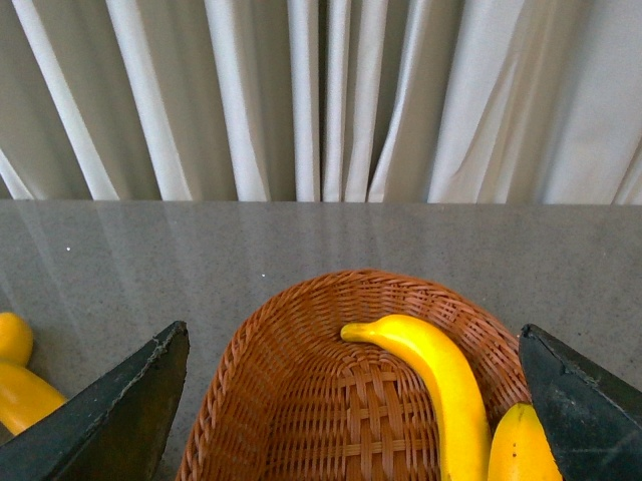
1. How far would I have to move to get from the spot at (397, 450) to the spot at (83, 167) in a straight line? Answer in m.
0.663 m
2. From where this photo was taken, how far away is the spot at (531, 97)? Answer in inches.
22.1 in
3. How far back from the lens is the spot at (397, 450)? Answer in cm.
30.1 cm
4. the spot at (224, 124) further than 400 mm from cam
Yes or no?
yes
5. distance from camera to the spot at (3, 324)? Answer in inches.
15.7 in
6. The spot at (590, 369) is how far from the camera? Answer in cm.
8.1 cm
